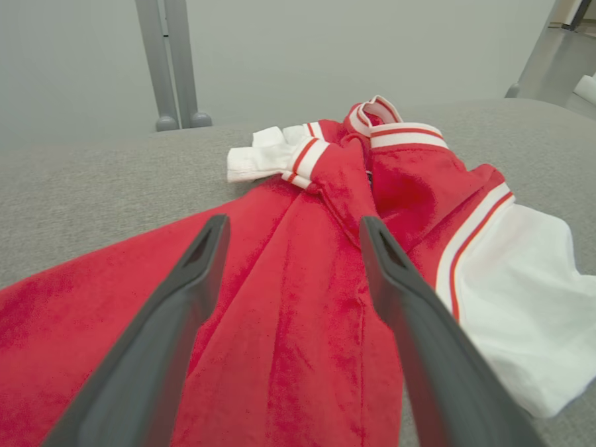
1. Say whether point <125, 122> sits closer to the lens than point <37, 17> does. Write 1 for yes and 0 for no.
0
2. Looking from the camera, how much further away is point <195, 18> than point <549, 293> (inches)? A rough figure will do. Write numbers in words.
fourteen inches
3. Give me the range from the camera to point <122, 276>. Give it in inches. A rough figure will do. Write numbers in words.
six inches
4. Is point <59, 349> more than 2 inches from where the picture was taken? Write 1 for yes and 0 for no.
1
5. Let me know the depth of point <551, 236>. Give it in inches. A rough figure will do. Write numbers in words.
eight inches
